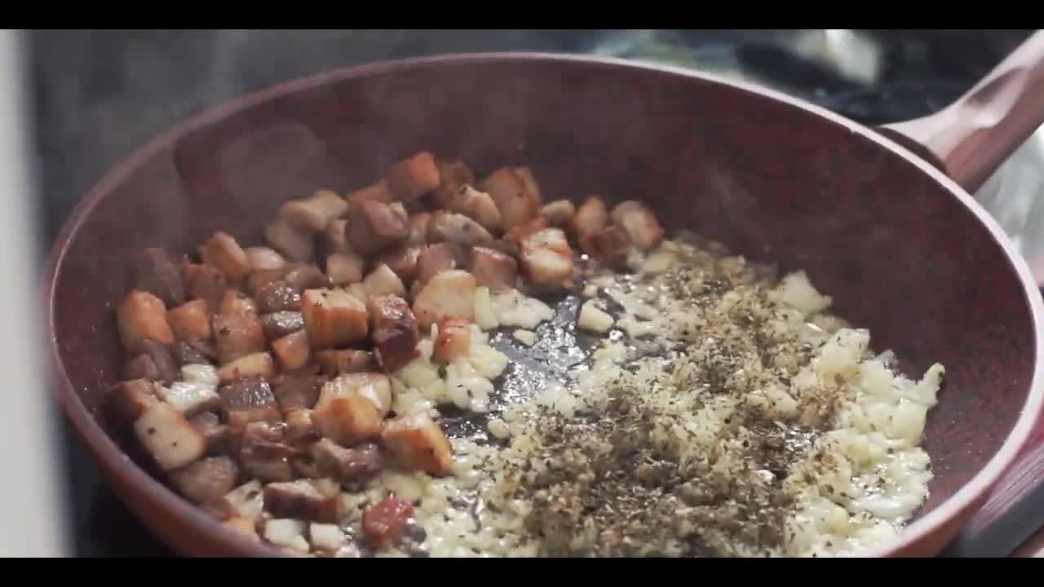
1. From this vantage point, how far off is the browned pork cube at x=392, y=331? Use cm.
36.6 cm
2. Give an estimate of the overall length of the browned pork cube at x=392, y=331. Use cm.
1.8 cm
